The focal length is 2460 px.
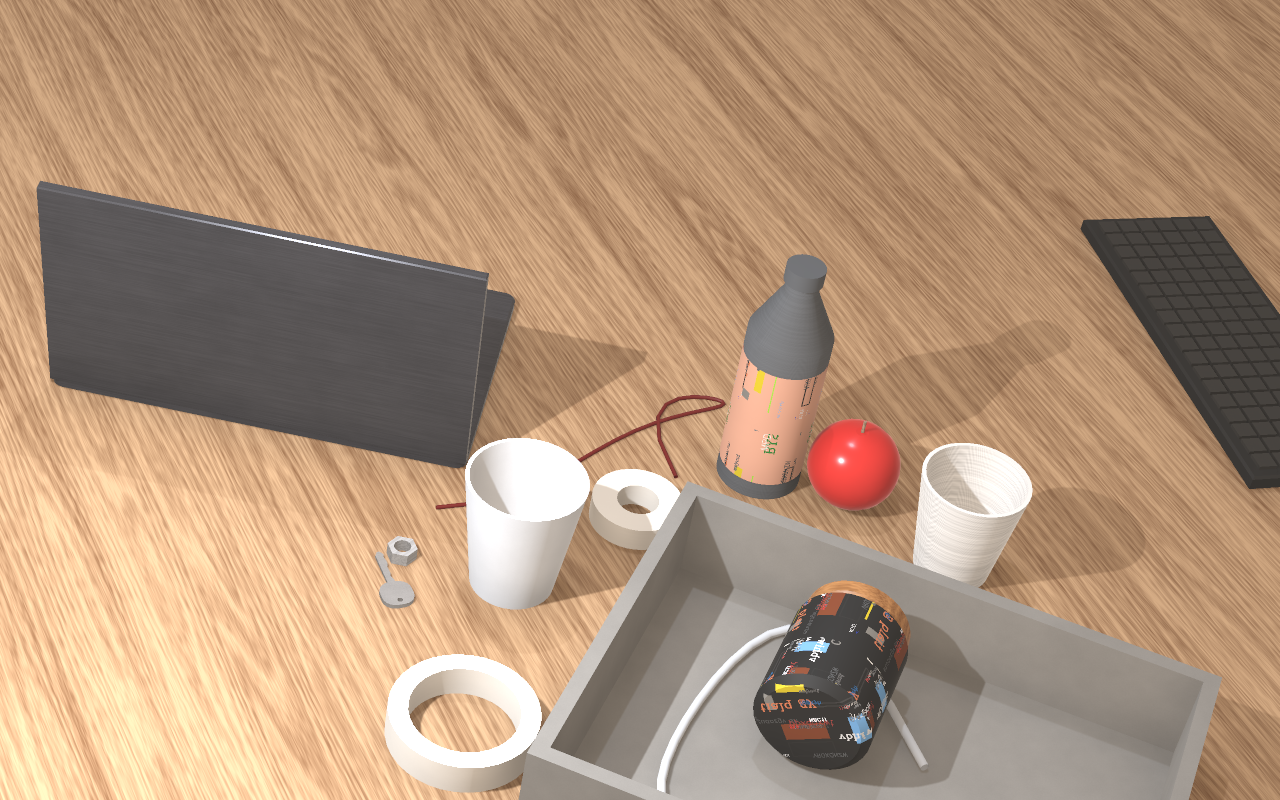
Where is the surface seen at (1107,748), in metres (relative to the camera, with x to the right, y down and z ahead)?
(0.330, 0.246, 1.736)

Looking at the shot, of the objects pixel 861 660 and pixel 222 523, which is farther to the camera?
pixel 222 523

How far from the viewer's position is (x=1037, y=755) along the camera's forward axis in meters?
1.72

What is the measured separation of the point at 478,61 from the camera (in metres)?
2.32

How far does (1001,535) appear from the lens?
1.80 meters

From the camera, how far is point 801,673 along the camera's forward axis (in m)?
1.63

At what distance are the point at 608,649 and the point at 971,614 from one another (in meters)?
0.28

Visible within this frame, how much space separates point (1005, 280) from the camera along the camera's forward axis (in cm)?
217.3

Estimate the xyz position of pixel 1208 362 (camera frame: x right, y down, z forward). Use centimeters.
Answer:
(48.6, -3.2, 209.8)

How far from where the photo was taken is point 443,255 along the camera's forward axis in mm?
2075

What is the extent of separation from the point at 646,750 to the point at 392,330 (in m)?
0.35

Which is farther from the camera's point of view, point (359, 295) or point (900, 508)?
point (900, 508)

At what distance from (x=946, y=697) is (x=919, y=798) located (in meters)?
0.10

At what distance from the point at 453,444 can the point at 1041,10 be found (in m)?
1.01

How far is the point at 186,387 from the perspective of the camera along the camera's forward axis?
1.85m

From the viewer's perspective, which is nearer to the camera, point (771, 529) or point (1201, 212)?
point (771, 529)

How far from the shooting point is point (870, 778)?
167.9 cm

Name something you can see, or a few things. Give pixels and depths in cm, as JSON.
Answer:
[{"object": "nut", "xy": [403, 546], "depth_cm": 178.5}]
